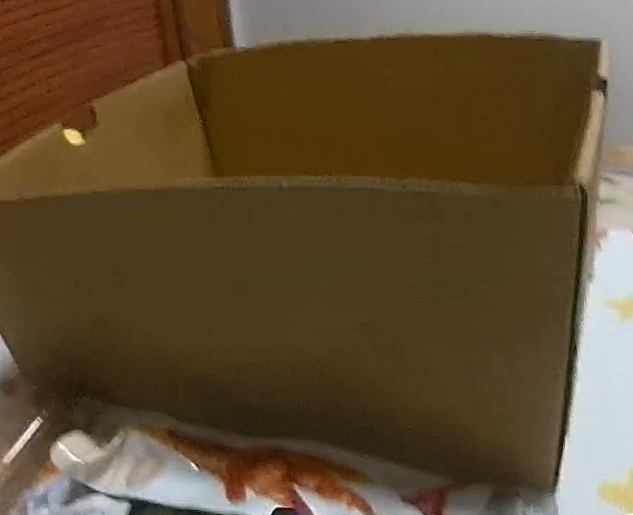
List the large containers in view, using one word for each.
Box
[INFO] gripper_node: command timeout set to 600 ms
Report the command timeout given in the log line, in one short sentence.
The command timeout is 600 ms.
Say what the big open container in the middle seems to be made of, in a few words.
Brown cardboard
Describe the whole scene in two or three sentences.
A large, open brown cardboard box fills most of the view. White material with an orange animal-like print lies in front of it, and a white surface with yellow shapes is on the right. Behind the box are a reddish-brown slatted panel and a pale wall.
Could you estimate how much farther the surface at x=361, y=50 is from the camera than the open cardboard box at x=303, y=307? Give it in cm. Return JSON.
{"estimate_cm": 18.9}
